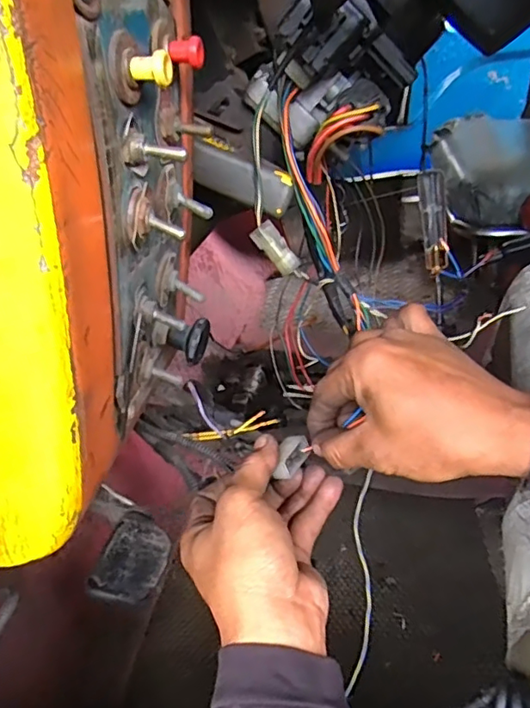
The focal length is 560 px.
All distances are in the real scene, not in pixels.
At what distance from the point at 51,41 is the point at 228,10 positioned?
1.306ft

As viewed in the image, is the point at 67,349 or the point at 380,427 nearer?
the point at 67,349

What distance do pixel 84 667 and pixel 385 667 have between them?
32.5 cm

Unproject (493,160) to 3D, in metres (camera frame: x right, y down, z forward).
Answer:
(0.567, -0.480, 1.382)

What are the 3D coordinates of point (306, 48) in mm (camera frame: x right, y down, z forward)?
(25, -181, 330)

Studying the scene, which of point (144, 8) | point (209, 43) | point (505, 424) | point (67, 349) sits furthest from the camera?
point (209, 43)

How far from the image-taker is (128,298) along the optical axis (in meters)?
0.257

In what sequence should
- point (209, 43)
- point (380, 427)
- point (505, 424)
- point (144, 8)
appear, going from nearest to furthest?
point (144, 8) → point (505, 424) → point (380, 427) → point (209, 43)

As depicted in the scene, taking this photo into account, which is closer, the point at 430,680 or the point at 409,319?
the point at 409,319

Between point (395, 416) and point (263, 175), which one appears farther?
point (263, 175)

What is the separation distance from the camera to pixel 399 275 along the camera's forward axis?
159.9 centimetres

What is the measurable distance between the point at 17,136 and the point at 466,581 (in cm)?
67.2

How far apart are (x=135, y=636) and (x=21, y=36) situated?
0.669 m

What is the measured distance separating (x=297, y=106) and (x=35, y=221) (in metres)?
0.265

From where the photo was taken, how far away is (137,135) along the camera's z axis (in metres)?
0.228

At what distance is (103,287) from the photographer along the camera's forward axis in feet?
0.745

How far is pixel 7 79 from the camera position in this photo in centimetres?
15.5

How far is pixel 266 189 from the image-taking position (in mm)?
352

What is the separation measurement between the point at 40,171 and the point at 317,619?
0.823 feet

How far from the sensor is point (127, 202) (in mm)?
235

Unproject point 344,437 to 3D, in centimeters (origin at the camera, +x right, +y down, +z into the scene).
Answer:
(4.7, 4.9, 32.8)

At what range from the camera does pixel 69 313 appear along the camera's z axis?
0.199 metres

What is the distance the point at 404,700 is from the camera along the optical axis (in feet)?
1.876
